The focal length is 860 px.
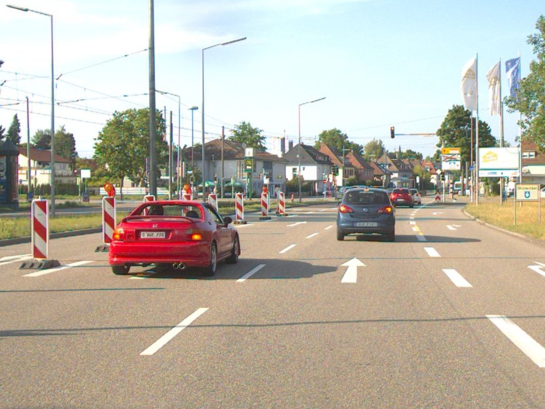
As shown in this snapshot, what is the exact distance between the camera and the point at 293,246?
21921 mm

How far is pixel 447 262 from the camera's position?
1750 cm

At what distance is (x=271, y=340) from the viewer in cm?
865

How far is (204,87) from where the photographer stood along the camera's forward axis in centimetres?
4626

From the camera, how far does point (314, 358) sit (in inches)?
308

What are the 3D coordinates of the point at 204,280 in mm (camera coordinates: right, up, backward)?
(-1082, -1176, -14019)

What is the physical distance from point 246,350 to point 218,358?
0.40m

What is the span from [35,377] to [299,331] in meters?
3.04

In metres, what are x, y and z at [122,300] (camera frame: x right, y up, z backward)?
(-2.00, -1.22, -11.77)

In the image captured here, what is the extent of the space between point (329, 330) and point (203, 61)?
38150 mm

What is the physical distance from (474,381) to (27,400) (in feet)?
11.1

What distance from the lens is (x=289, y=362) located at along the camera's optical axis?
759cm

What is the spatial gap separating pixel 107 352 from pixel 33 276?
23.4 ft

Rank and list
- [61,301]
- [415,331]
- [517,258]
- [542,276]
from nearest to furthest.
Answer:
[415,331], [61,301], [542,276], [517,258]

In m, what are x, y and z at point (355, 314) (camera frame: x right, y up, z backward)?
(1.00, -1.27, -10.31)

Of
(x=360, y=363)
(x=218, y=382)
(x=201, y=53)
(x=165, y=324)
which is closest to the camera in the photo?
(x=218, y=382)

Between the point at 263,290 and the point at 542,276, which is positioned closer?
the point at 263,290

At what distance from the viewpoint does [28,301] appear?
1173 centimetres

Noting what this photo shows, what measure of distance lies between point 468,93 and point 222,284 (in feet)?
175

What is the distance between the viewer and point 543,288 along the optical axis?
42.8ft

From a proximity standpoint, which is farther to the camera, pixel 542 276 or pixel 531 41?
pixel 531 41

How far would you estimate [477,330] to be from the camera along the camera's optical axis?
9.17m

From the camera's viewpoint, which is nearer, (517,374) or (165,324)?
(517,374)
